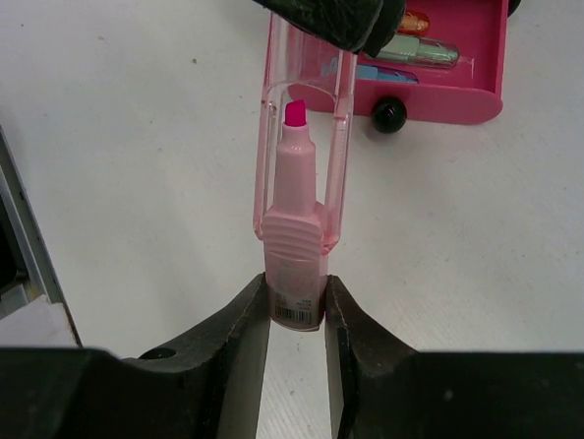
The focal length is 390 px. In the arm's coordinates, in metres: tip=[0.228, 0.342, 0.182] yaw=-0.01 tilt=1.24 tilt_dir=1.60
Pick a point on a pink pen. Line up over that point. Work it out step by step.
Pink pen: pixel (298, 228)
Spot straight below the gripper: (298, 284)
Offset right in the picture ≈ 0.006 m
Offset up in the picture ≈ 0.008 m
Picture right, in the arm's axes = (cos(yaw), sin(yaw)) = (cos(-0.01), sin(-0.01)) = (1.000, -0.010)
Picture up, in the arm's axes = (-sin(yaw), cos(yaw)) = (0.010, 1.000)
Move = offset right × picture right + offset up × picture up = 0.006 × (1.000, -0.010) + 0.008 × (0.010, 1.000) = (0.006, 0.008) m
Goal = tip + move = (0.228, 0.342) + (0.006, 0.008) = (0.234, 0.350) m
Distance to move = √(0.006² + 0.008²) = 0.010 m
Lined up before moving (within 0.02 m)? 0.010 < 0.02, so yes
